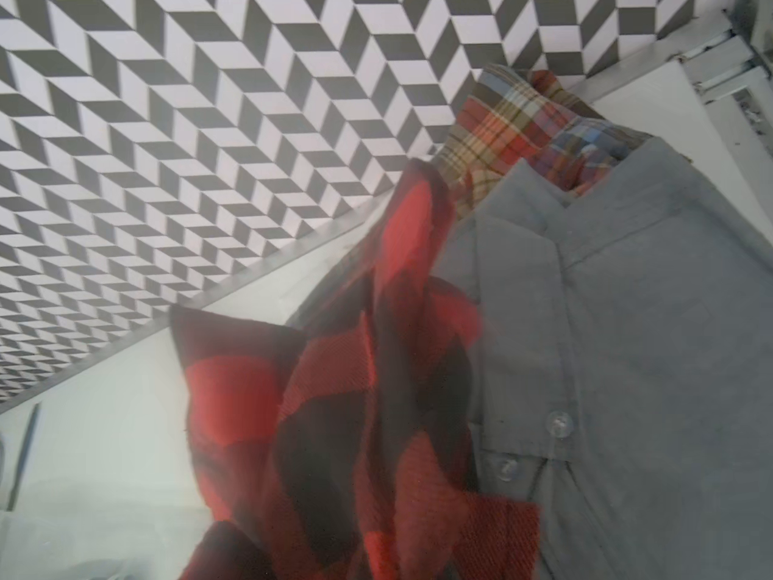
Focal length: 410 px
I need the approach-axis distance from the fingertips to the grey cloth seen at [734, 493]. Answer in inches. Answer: 2.0 inches
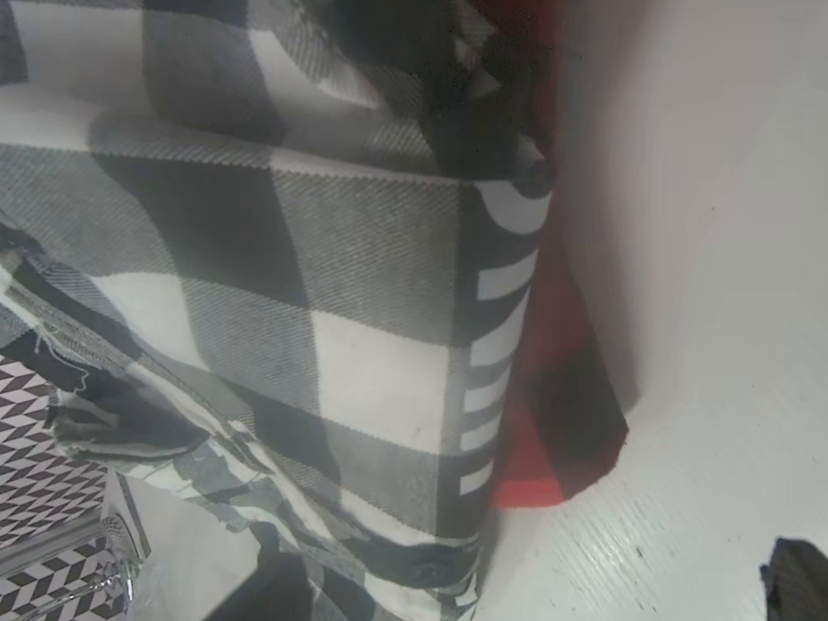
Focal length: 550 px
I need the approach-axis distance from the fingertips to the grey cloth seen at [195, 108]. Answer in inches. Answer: 2.4 inches
